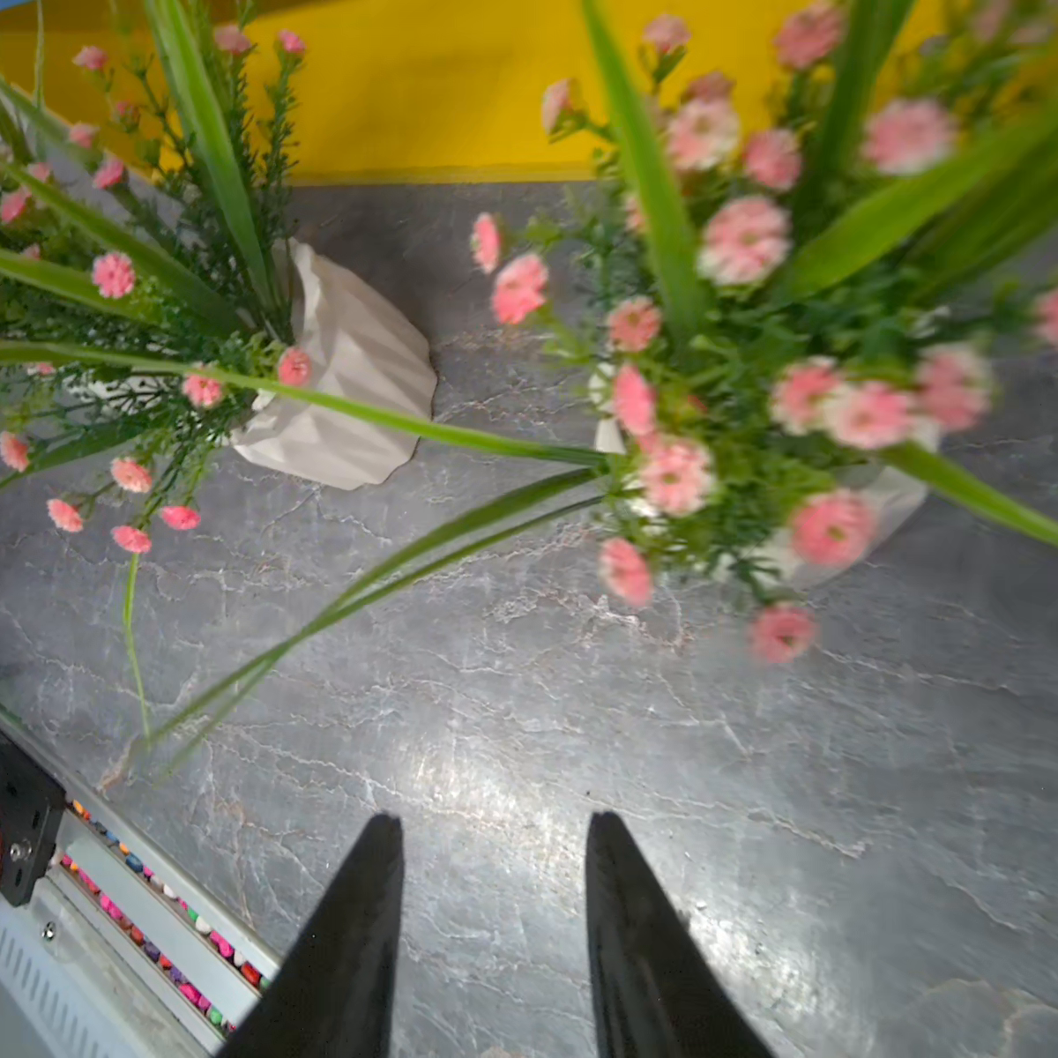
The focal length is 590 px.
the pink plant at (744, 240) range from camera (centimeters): 9
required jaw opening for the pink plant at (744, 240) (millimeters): 12
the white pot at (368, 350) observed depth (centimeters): 25
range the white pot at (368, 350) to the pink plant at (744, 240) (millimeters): 188
